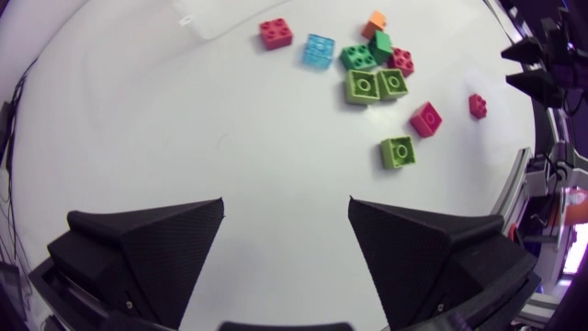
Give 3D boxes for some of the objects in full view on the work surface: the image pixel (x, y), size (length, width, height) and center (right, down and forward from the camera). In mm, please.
- lime green toy brick: [398, 152]; [35, 31, 22]; [113, -12, 210] mm
- lime green toy brick: [379, 46]; [34, 26, 31]; [106, -142, 216] mm
- red toy brick: [275, 34]; [35, 33, 23]; [-22, -150, 207] mm
- red toy brick: [425, 120]; [39, 35, 23]; [164, -53, 219] mm
- translucent blue toy brick: [318, 52]; [34, 32, 19]; [29, -129, 212] mm
- lime green toy brick: [356, 57]; [35, 32, 22]; [76, -120, 215] mm
- lime green toy brick: [361, 87]; [36, 36, 23]; [74, -83, 211] mm
- red toy brick: [401, 59]; [35, 32, 21]; [140, -130, 223] mm
- lime green toy brick: [391, 84]; [38, 35, 23]; [116, -92, 217] mm

